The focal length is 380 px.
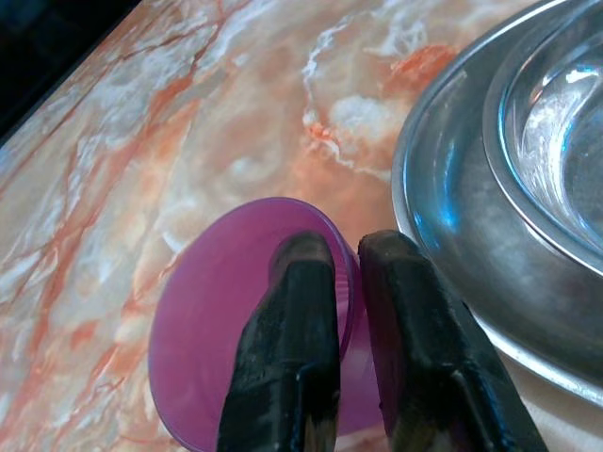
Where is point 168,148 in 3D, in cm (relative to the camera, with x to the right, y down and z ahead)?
(-11.5, -6.3, 32.5)

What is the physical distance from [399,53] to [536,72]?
0.12 metres

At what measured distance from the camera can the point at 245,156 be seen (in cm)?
26.7

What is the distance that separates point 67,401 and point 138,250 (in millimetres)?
101

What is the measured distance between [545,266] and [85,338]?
0.862 feet

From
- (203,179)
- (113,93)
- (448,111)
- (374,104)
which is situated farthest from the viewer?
(113,93)

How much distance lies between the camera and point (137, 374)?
21.2cm

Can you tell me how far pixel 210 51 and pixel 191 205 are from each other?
20.5 centimetres

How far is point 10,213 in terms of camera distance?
1.346 feet

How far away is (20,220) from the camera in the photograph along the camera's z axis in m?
0.39

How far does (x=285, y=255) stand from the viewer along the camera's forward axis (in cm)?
8.5

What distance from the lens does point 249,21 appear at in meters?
0.38

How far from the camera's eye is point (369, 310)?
0.282 feet

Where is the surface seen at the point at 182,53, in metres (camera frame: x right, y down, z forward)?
(-0.133, -0.186, 0.419)

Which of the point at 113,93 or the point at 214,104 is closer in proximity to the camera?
the point at 214,104

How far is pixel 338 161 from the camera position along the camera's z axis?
0.22 meters

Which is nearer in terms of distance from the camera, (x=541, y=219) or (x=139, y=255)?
(x=541, y=219)

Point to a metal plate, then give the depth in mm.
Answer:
[443,217], 161 mm
